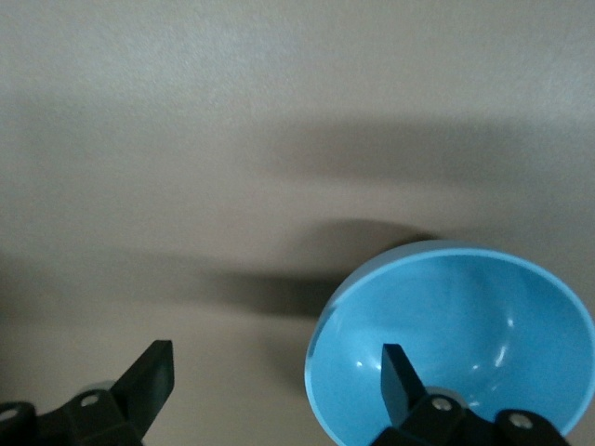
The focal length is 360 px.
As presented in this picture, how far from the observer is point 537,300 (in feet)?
0.602

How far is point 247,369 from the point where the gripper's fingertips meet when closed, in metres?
0.086

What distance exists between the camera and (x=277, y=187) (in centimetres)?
20.1

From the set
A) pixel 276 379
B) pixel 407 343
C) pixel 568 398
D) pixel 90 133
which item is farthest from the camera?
pixel 276 379

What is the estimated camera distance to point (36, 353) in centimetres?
24.5

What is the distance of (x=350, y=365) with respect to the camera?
21.5cm

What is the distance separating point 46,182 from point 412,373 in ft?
0.711

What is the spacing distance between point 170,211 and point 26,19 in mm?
117

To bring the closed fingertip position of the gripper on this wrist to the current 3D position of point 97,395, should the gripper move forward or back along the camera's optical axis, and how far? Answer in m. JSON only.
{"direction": "back", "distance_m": 0.058}

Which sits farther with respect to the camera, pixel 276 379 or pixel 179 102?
pixel 276 379

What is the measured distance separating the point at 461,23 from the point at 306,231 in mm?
130

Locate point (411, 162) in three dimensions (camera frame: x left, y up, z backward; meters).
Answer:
(-0.059, 0.035, -0.193)

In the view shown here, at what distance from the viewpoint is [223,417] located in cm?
25.4

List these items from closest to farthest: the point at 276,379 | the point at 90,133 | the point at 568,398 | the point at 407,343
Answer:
the point at 568,398, the point at 90,133, the point at 407,343, the point at 276,379

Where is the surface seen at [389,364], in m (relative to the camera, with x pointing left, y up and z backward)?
(-0.034, -0.052, -0.137)

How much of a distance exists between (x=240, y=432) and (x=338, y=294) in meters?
0.160

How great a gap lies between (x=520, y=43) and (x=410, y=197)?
90 mm

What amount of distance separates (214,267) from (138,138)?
0.084m

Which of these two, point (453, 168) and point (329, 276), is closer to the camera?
point (453, 168)

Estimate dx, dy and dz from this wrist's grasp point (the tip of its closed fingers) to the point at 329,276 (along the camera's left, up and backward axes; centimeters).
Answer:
(-2.8, 3.3, -5.1)

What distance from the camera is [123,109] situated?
0.191 metres

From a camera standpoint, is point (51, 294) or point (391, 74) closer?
point (391, 74)

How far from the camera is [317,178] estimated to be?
19.8cm

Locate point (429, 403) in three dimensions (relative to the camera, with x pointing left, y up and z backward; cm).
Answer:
(-3.8, -5.2, -10.6)

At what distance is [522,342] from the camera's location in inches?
7.72

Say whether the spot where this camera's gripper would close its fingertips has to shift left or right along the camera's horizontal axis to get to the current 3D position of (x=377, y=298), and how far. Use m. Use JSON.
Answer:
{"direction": "right", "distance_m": 0.056}

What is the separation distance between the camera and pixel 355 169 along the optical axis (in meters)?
0.195
